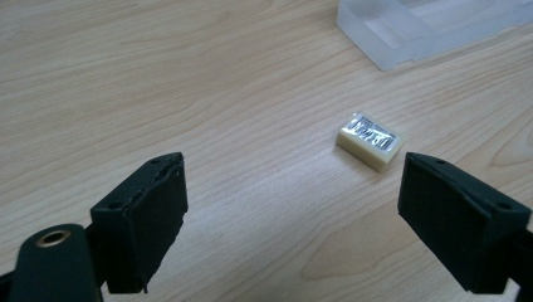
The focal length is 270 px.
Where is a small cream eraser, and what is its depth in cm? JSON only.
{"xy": [365, 137], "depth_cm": 15.5}
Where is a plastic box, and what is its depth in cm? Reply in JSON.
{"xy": [402, 30], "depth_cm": 22.3}
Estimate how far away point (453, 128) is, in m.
0.173
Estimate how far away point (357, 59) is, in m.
0.211
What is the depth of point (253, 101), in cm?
19.1
